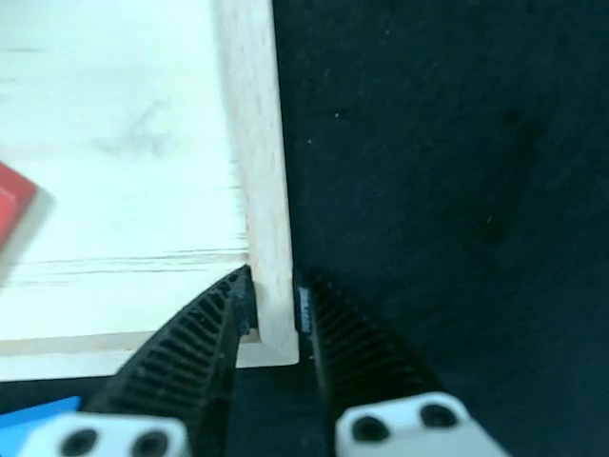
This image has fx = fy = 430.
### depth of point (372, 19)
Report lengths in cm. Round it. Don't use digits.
nine centimetres

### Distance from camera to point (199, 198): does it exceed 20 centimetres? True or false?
false

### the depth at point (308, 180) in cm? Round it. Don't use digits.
eleven centimetres

